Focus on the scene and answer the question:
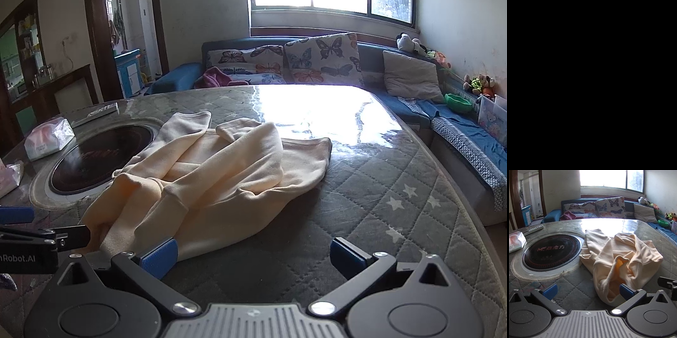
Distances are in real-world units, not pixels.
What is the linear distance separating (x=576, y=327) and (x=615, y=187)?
3.122 meters

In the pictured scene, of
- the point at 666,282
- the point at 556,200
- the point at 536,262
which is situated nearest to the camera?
the point at 666,282

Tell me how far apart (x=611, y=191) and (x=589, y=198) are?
93.4 centimetres

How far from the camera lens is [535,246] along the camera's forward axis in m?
0.366

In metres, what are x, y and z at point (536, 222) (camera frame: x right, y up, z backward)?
(-2.110, 1.241, -3.021)

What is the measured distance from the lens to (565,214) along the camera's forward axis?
1519 millimetres

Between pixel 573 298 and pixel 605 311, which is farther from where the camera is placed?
pixel 573 298

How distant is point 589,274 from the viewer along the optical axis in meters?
0.242

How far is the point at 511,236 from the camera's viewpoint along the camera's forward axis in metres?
0.309

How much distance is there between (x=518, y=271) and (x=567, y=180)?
81.11 inches

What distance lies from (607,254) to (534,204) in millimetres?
4629

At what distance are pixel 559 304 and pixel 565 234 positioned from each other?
35.2 cm

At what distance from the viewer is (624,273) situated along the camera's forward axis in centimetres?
19.4

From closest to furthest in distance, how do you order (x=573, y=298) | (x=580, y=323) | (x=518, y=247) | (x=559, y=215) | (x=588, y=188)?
(x=580, y=323) → (x=573, y=298) → (x=518, y=247) → (x=559, y=215) → (x=588, y=188)

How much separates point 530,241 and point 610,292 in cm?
44.2

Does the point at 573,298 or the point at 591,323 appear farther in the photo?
the point at 573,298

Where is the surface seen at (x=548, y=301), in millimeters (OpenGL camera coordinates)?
(-38, -41, -69)

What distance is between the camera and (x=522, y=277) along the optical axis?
0.225m

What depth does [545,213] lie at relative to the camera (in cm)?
185.4

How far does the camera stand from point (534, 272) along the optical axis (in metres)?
0.247

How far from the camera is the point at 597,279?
0.654ft

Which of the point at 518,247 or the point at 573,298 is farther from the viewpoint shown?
the point at 518,247

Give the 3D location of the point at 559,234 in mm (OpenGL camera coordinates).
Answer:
(-167, 101, -449)
